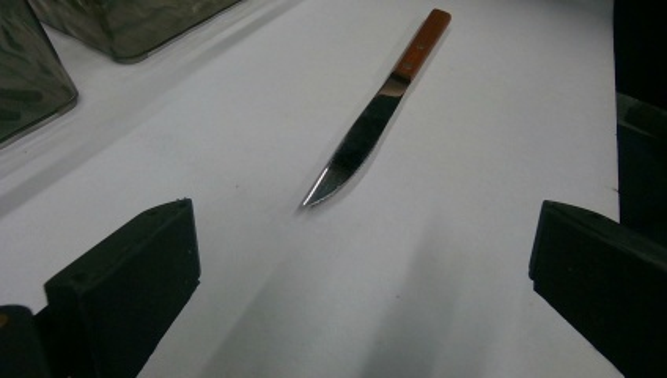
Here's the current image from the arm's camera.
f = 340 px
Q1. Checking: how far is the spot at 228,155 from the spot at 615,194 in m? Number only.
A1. 0.199

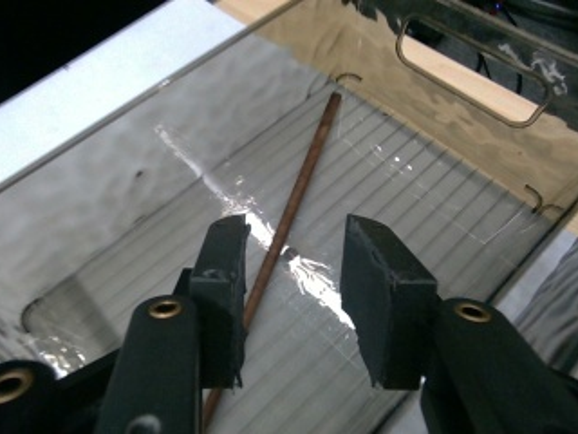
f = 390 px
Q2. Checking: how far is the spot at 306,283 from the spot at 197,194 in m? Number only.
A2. 0.083

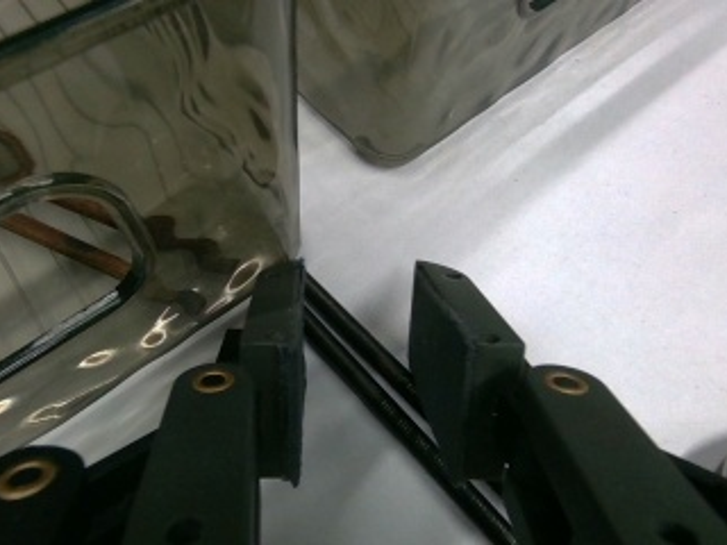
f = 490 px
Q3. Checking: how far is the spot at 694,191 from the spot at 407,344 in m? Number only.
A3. 0.092

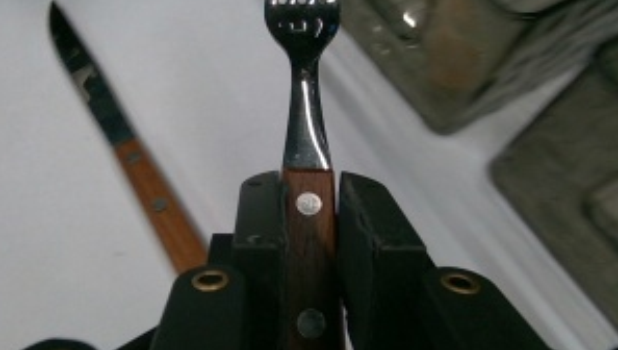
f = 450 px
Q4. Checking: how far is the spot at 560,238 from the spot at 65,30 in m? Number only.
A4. 0.258

